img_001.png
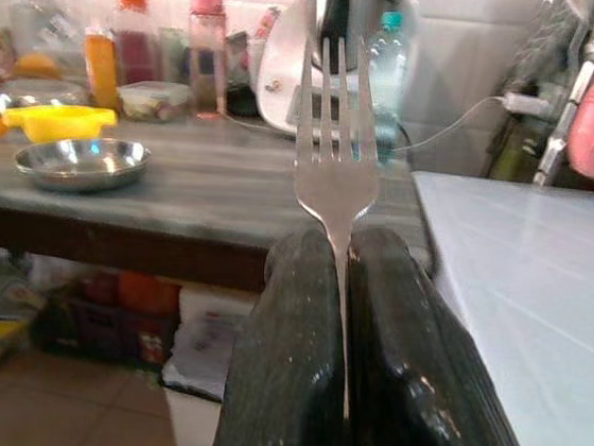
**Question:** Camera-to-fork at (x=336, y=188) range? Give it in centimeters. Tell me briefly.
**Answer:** Roughly 11.3 centimeters from the viewpoint.

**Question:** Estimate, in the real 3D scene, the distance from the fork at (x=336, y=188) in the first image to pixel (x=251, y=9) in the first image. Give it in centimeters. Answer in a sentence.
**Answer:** I'd say 102.3 centimeters.

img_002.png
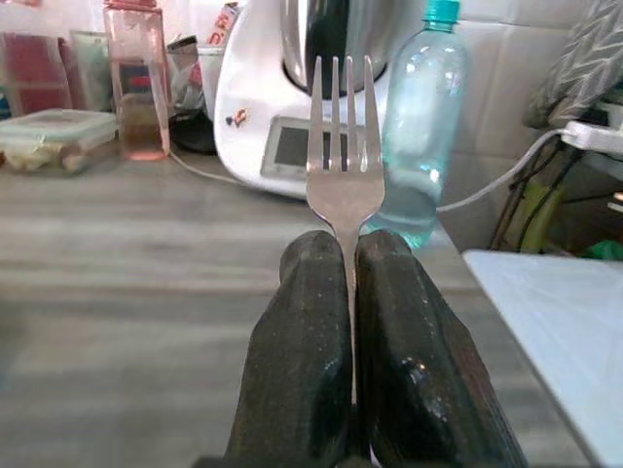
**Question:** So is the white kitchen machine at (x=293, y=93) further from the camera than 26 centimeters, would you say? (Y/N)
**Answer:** Y.

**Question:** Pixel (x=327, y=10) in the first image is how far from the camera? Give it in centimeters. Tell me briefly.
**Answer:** Approximately 73.8 centimeters.

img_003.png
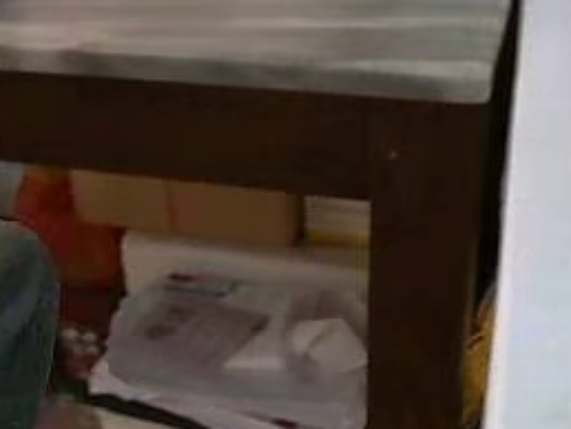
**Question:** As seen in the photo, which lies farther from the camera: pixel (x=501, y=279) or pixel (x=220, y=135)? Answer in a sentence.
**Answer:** Pixel (x=220, y=135) is further away.

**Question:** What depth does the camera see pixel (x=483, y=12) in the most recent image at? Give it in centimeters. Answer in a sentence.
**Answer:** The depth is 54.3 centimeters.

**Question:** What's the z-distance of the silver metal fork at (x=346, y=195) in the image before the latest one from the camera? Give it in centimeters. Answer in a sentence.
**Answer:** Its depth is about 11.7 centimeters.

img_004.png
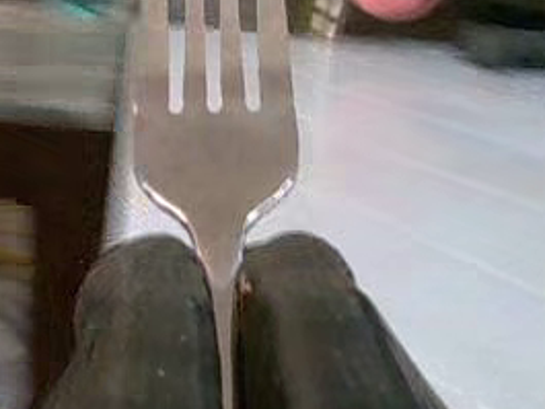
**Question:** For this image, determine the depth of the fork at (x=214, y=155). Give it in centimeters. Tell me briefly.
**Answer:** Close to 11.5 centimeters.

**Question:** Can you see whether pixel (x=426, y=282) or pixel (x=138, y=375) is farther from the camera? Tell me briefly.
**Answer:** Looks like pixel (x=426, y=282).

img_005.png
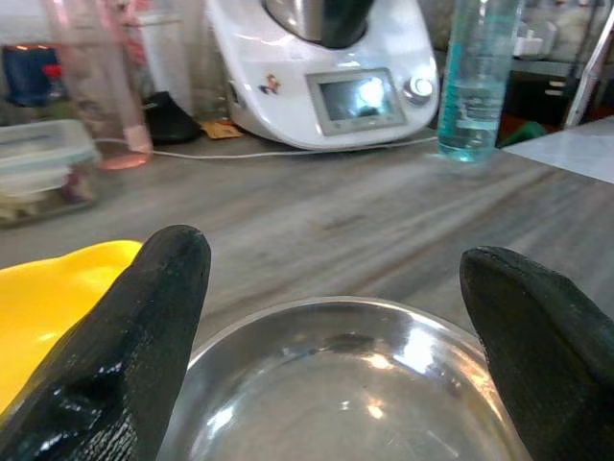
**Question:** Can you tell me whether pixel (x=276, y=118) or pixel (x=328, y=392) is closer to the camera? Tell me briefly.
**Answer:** Should be pixel (x=328, y=392).

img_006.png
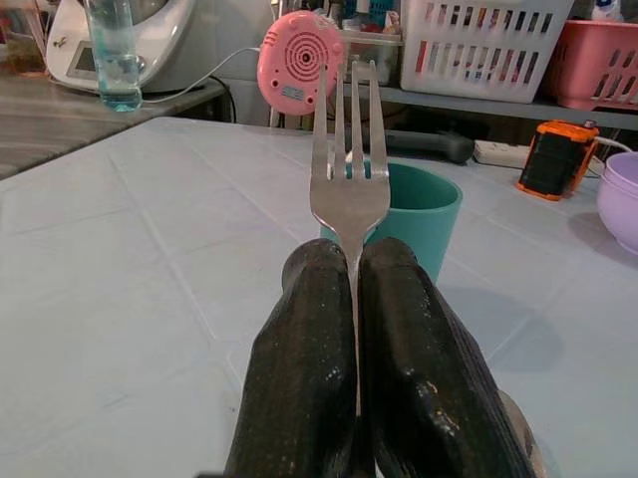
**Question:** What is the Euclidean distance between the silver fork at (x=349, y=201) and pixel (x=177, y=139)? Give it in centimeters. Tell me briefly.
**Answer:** Estimated: 55.0 centimeters.

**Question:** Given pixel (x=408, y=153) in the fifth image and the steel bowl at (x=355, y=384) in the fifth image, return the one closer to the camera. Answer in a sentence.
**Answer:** That's the steel bowl at (x=355, y=384) in the fifth image.

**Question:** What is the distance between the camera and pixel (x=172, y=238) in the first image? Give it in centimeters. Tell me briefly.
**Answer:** Around 45.4 centimeters.

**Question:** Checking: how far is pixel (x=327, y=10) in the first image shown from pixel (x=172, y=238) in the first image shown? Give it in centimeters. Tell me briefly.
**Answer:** Straight line: 51.3 centimeters.

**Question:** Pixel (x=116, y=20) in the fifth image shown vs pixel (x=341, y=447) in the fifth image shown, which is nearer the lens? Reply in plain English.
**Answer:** Pixel (x=341, y=447) in the fifth image shown, by the look of it.

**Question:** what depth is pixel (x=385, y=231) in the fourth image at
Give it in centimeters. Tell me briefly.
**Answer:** Roughly 45.2 centimeters from the viewpoint.

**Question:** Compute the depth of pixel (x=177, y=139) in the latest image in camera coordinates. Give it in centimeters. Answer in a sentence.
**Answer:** I'd estimate 60.2 centimeters.

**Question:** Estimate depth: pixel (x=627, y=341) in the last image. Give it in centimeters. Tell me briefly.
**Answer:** Estimated at 27.1 centimeters.

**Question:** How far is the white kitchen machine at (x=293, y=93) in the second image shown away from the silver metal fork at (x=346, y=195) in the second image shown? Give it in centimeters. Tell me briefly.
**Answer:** Roughly 43.4 centimeters.

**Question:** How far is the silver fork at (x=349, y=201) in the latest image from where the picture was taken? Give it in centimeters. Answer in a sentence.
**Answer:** I'd estimate 11.4 centimeters.

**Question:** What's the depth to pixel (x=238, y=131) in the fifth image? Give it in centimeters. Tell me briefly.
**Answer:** 58.5 centimeters or so.

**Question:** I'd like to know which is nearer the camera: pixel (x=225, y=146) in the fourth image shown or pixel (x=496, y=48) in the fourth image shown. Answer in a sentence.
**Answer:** I'd say pixel (x=225, y=146) in the fourth image shown.

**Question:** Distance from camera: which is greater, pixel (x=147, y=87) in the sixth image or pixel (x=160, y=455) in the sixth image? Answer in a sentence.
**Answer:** Pixel (x=147, y=87) in the sixth image, it's more distant.

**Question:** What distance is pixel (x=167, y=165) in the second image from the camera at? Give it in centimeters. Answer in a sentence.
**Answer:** That's 58.4 centimeters.

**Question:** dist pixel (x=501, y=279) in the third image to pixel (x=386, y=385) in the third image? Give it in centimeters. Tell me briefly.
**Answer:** Approximately 33.0 centimeters.

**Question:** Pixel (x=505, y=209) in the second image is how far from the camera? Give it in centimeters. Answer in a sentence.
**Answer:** It's 74.3 centimeters away.

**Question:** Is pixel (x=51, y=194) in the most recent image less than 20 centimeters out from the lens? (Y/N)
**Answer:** N.

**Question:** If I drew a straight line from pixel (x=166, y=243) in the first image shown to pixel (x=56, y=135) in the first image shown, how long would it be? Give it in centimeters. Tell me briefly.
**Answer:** ~26.1 centimeters

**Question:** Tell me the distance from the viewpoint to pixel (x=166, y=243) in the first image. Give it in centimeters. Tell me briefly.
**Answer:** Roughly 46.1 centimeters from the viewpoint.

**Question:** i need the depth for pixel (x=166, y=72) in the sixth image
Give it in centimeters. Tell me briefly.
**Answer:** 81.3 centimeters from the camera.

